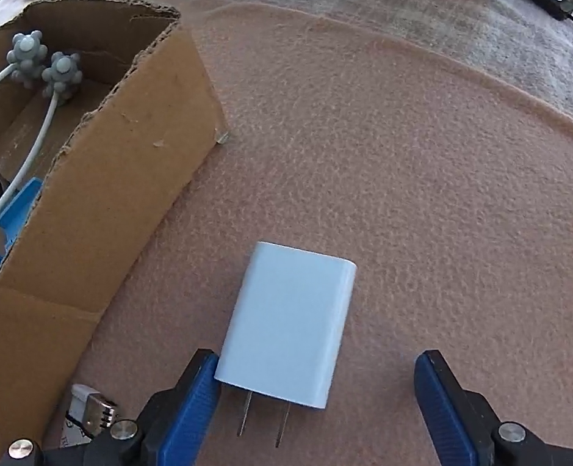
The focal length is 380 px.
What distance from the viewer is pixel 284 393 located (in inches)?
3.90

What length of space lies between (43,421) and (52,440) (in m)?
0.013

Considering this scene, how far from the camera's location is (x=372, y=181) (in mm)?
147

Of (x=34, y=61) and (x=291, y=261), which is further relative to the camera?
(x=34, y=61)

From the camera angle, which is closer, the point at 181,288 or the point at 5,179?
the point at 181,288

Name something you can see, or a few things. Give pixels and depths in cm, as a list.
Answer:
- white charger (288, 324): 10.7 cm
- tabletop (468, 201): 13.8 cm

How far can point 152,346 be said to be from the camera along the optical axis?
13.4 cm

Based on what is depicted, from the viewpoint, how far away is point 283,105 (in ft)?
0.550

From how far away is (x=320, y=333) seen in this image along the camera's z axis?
0.105 m

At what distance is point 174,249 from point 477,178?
0.127m

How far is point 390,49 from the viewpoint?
0.571 ft

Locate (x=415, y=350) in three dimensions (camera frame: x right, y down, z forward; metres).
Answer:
(0.044, 0.040, 0.120)

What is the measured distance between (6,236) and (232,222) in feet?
0.399

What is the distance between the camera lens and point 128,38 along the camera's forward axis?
0.459ft

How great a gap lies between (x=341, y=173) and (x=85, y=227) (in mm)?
98

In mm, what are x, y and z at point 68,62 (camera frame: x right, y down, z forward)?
(-112, -88, 155)

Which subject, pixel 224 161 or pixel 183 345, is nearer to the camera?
pixel 183 345

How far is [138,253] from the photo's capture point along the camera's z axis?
143mm
